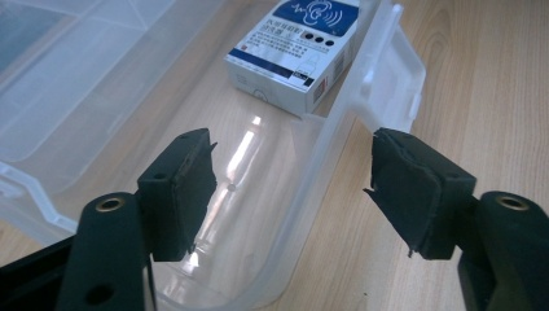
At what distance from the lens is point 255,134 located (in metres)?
0.250

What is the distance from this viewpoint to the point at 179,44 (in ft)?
1.064

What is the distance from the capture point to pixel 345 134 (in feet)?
0.779

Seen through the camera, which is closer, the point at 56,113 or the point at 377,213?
the point at 377,213

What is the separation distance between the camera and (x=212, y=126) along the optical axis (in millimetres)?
260

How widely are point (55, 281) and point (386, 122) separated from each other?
0.516ft

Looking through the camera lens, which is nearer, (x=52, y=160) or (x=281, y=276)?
(x=281, y=276)

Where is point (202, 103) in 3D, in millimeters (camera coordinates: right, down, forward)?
(-71, -52, 276)

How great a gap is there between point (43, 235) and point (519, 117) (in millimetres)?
399

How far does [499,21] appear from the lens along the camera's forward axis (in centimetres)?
27.5

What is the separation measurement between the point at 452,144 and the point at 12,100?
0.451 m

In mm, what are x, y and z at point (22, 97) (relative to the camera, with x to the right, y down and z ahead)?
(-286, -66, 317)

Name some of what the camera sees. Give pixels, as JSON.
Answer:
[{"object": "clear plastic bin", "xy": [311, 195]}]

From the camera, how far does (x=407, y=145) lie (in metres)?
0.090

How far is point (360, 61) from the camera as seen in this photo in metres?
0.145

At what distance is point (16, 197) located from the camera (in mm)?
253

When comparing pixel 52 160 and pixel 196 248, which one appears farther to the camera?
pixel 52 160

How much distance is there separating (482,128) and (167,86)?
0.292m
